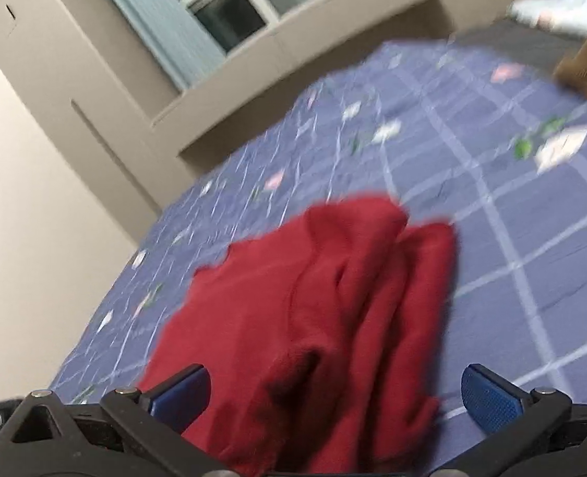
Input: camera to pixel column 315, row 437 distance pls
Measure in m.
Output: 0.123 m.
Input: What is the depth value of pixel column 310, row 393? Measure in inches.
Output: 4.9 in.
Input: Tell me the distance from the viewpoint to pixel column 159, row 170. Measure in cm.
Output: 185.6 cm.
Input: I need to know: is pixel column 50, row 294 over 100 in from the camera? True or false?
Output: False.
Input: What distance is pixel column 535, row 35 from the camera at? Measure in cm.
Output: 60.8 cm.
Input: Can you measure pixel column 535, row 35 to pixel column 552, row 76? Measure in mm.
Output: 438 mm.
